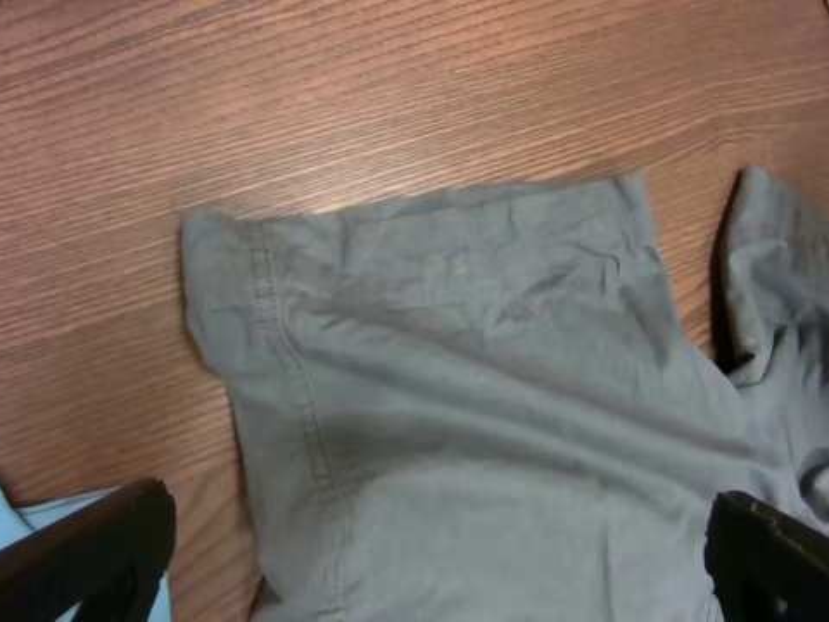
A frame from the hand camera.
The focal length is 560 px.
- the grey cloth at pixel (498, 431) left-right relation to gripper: right
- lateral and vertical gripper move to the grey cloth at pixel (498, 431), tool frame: 0.032 metres to the right / 0.136 metres down
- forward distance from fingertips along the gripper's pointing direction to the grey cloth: 0.196 metres
